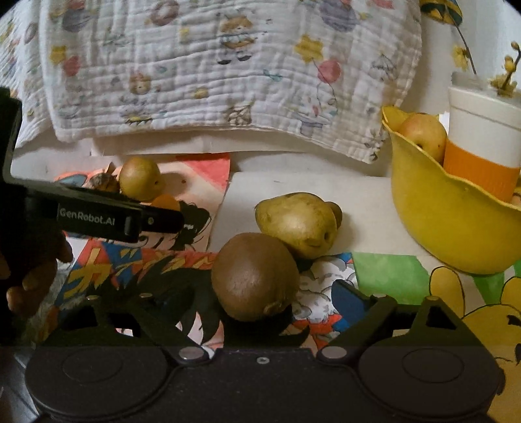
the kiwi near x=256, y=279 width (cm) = 5.4
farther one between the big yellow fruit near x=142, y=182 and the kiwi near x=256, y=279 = big yellow fruit
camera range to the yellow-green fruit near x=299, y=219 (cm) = 17.1
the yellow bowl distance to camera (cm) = 13.0
